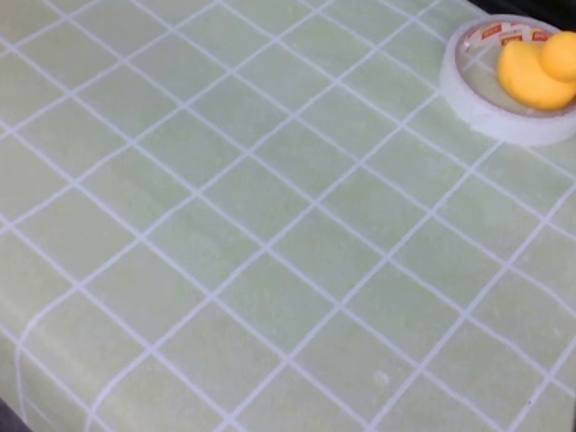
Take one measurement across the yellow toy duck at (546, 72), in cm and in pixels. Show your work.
Real span ≈ 4.2 cm
Opposite edges: (541, 43), (553, 110)
Span in the image = √((553 - 541)² + (110 - 43)²) = 68 px
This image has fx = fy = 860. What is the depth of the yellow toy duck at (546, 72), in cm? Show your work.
Distance from the camera = focal length × real span / span in the image = 860 × 4.2 / 68 = 53.1 cm
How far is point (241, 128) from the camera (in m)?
0.479
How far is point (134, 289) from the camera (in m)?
0.411
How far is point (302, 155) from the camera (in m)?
0.474
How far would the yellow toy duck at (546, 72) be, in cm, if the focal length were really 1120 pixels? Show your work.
Distance from the camera = focal length × real span / span in the image = 1120 × 4.2 / 68 = 69.2 cm
